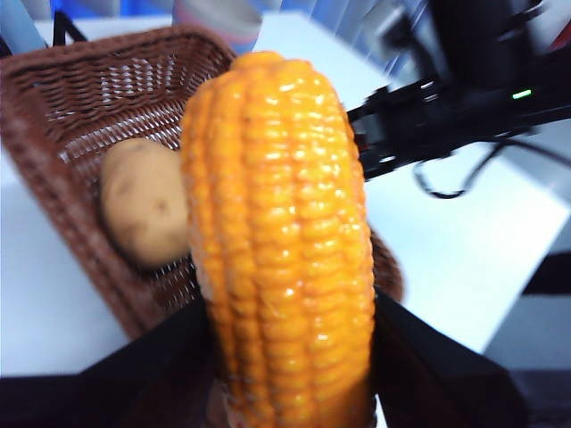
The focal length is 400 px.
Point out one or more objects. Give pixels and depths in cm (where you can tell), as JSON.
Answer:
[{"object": "potato", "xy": [143, 201]}, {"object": "orange-yellow corn", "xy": [276, 241], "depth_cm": 8.8}, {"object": "basket", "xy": [62, 99]}]

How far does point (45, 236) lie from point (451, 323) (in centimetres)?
48.1

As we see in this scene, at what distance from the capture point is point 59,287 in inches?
15.31

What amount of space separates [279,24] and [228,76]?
1.000 metres

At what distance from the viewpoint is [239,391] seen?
9.8 centimetres

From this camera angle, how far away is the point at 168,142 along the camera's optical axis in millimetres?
391

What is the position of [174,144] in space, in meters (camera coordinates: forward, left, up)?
(0.392, 0.114, 0.068)

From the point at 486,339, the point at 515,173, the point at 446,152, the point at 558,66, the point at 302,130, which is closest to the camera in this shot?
the point at 302,130

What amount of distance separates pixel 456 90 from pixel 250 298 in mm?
243

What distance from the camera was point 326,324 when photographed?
92mm

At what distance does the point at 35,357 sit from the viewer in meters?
0.345

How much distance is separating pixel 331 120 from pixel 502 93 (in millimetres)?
223

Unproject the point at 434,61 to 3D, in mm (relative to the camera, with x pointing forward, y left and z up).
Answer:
(274, -96, 104)

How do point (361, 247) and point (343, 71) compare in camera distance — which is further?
point (343, 71)

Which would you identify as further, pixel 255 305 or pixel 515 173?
pixel 515 173

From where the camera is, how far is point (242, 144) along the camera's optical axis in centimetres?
8.8

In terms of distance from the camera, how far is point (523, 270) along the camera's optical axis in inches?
25.38

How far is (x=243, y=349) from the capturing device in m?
0.095
